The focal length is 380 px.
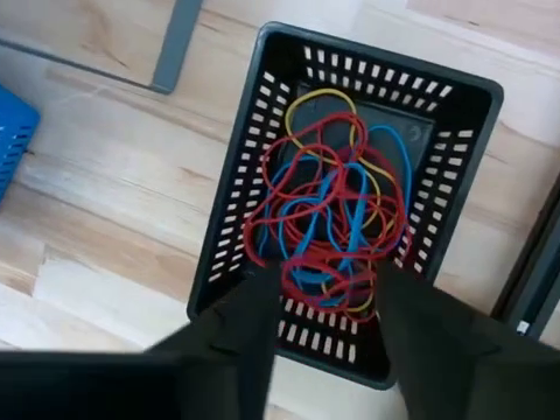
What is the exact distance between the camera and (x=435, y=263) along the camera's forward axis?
0.174 m

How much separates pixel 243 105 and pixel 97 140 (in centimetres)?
13.0

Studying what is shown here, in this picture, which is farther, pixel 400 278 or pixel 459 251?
pixel 459 251

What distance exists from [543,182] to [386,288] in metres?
0.174

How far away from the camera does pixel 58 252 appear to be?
27.3 cm

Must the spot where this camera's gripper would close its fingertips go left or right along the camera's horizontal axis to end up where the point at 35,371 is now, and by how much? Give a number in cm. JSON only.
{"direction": "left", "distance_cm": 3.7}

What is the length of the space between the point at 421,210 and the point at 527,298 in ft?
0.246

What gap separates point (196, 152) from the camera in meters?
0.244

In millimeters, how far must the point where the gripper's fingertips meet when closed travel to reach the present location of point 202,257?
101

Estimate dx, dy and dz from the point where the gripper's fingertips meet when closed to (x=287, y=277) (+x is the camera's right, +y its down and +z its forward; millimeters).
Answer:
(-10, 22, 124)

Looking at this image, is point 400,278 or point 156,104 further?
point 156,104

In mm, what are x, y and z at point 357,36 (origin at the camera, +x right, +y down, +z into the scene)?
(45, -100, 216)

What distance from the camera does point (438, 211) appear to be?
0.603 feet

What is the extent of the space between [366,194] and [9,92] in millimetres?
233

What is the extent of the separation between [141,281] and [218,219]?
107mm

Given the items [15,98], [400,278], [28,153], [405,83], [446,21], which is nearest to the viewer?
[400,278]

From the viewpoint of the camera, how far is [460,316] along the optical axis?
0.069m

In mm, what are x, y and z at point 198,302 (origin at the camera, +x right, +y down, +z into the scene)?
(-42, 48, 198)

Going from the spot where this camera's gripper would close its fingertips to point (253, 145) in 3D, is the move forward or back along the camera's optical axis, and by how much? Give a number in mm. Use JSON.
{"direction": "forward", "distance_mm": 93}

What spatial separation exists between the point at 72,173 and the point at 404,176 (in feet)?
0.716

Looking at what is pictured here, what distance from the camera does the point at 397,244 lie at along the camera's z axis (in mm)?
218

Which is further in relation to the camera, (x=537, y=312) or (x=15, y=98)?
(x=15, y=98)

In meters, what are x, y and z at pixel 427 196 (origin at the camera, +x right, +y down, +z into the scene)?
(0.079, -0.007, 0.201)

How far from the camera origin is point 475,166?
0.545ft

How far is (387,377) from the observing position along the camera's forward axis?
0.601 feet

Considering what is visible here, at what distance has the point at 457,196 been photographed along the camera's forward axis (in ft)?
0.554

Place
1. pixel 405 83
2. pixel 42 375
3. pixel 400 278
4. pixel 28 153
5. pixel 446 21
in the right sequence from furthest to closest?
1. pixel 28 153
2. pixel 446 21
3. pixel 405 83
4. pixel 400 278
5. pixel 42 375
